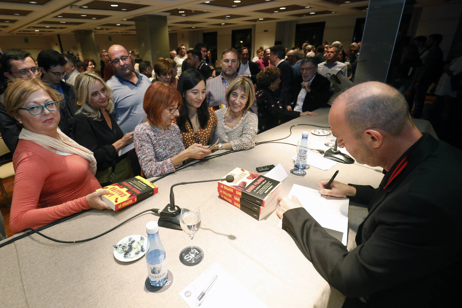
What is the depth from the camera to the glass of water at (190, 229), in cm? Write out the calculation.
Edge pixels: (191, 208), (191, 265)
Actual span across the line of sight ≈ 24.4 cm
Span in the image = 265 - 208 = 57 px
Focal length ≈ 230 px
Distance = focal length * actual span / span in the image = 230 * 24.4 / 57 = 98.5 cm
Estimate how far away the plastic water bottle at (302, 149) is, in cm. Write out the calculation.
Edge pixels: (303, 131), (302, 169)
Actual span across the line of sight ≈ 29.1 cm
Span in the image = sqrt((303 - 302)^2 + (169 - 131)^2) = 38 px
Distance = focal length * actual span / span in the image = 230 * 29.1 / 38 = 176.1 cm
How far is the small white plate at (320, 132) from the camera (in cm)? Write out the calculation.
Edge pixels: (310, 132), (330, 132)
Actual span across the line of sight ≈ 21.4 cm
Span in the image = 330 - 310 = 20 px
Distance = focal length * actual span / span in the image = 230 * 21.4 / 20 = 246.1 cm
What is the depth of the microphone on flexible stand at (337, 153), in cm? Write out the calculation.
Edge pixels: (335, 140), (354, 162)
Actual span across the line of sight ≈ 24.3 cm
Span in the image = sqrt((354 - 335)^2 + (162 - 140)^2) = 29 px
Distance = focal length * actual span / span in the image = 230 * 24.3 / 29 = 192.7 cm
